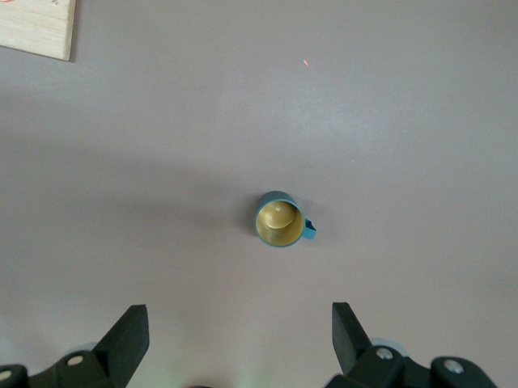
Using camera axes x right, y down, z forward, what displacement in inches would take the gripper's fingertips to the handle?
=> (3.6, 0.3, 14.7)
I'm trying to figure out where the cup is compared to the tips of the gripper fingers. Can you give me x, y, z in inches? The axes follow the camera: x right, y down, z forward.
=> (1.9, -0.3, 17.1)
